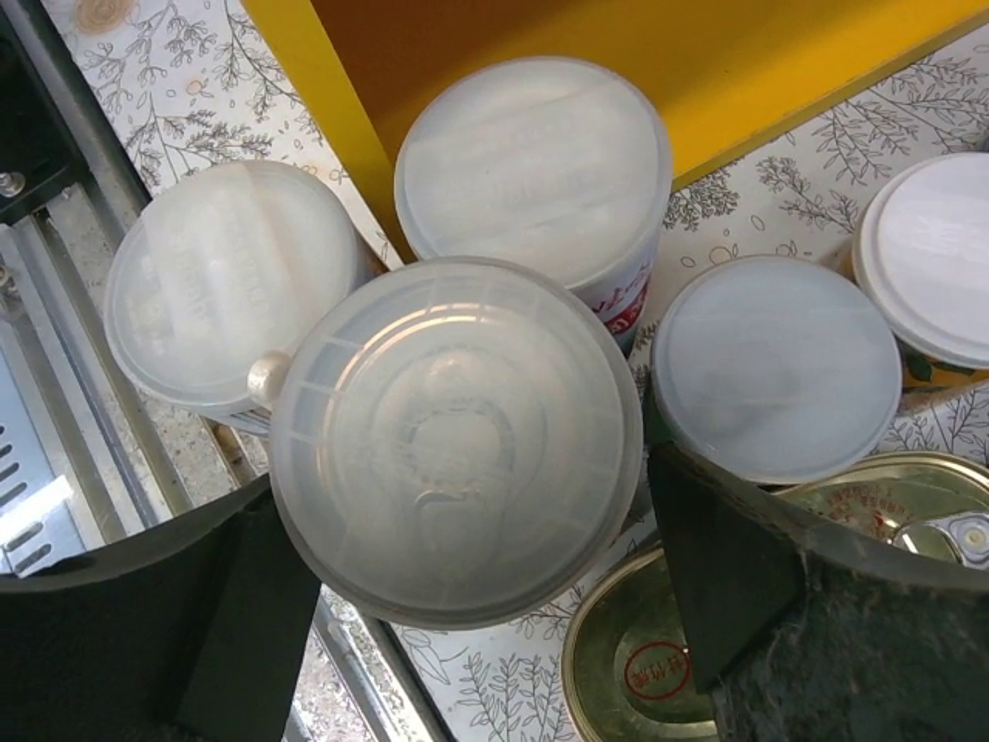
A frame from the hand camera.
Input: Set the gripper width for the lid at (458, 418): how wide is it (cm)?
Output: 6.3
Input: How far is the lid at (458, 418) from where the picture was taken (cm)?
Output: 10.1
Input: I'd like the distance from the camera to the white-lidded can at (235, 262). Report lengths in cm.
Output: 14.3
